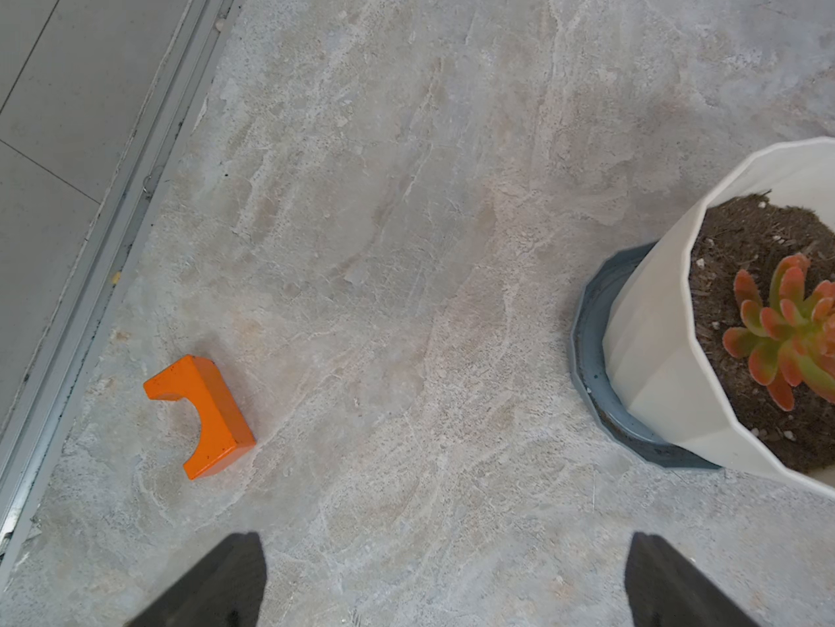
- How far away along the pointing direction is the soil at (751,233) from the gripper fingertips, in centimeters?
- About 15.1 centimeters.
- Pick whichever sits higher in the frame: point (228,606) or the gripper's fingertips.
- The gripper's fingertips are higher in the frame.
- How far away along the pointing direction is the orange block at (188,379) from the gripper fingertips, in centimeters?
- About 14.7 centimeters.
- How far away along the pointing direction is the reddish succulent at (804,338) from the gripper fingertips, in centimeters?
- About 10.3 centimeters.
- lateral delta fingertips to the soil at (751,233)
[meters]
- I'd say 0.155 meters right.
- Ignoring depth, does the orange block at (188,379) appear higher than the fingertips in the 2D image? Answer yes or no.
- Yes.
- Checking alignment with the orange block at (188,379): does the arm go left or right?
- Pretty sure it's left.
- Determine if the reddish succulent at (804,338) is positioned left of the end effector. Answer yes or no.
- No.
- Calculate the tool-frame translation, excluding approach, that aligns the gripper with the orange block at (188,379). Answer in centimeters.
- Move 14.9 centimeters left and 6.6 centimeters down.
